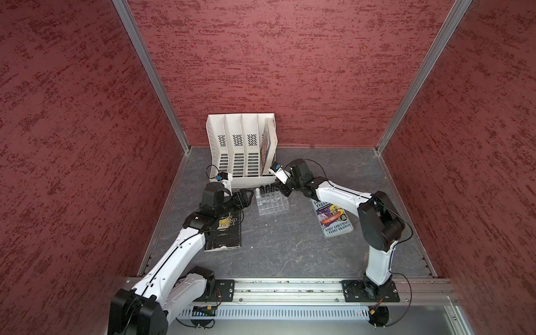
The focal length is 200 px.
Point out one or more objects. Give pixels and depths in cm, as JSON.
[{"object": "aluminium mounting rail", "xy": [256, 292], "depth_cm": 76.2}, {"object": "book standing in file organizer", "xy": [268, 136], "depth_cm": 93.8}]
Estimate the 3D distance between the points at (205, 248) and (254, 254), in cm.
20.2
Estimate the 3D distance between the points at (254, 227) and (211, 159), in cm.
41.1
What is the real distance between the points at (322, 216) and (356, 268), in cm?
23.9
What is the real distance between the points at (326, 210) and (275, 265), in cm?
33.3
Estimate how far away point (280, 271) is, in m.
0.802
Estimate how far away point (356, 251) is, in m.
0.859
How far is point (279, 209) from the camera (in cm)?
96.6
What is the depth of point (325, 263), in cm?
82.5
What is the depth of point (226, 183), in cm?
73.8
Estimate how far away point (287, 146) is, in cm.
127.3
